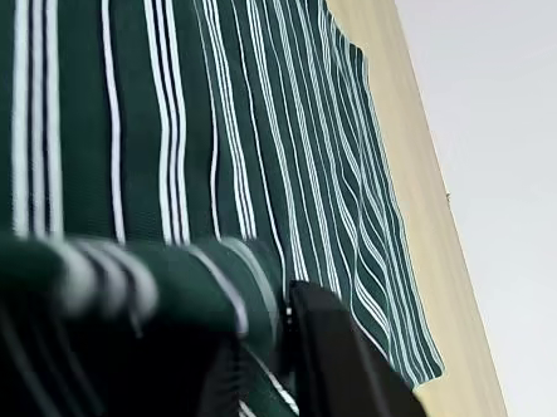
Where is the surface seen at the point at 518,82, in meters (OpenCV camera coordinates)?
(0.377, -0.196, 0.638)

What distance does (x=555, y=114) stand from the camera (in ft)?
1.997

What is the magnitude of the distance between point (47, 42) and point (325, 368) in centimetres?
11.0

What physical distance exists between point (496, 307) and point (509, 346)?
6.2 centimetres

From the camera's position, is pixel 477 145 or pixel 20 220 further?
pixel 477 145

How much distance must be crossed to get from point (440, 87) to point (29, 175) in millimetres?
714

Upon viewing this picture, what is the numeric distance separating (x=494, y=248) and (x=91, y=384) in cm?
65.3

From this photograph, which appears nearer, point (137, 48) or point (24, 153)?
point (24, 153)

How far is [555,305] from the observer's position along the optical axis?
1.824ft

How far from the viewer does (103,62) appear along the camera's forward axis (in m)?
0.120

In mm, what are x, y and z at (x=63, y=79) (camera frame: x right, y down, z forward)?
(-59, -35, 109)

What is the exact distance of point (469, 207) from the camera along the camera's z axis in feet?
2.091

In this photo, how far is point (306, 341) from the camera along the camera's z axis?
0.221 feet

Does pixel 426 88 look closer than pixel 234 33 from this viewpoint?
No

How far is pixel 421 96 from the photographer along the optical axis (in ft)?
2.265

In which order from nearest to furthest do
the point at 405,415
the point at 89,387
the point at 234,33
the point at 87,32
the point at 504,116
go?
the point at 405,415 → the point at 89,387 → the point at 87,32 → the point at 234,33 → the point at 504,116

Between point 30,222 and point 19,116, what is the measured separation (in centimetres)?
2.7

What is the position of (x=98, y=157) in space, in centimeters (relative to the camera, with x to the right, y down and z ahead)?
(-5.2, -1.4, 11.1)

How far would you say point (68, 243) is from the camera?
0.096m

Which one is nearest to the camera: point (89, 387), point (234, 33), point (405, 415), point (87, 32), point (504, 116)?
point (405, 415)

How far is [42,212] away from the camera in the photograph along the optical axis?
96 mm

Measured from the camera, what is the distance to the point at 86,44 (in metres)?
0.117
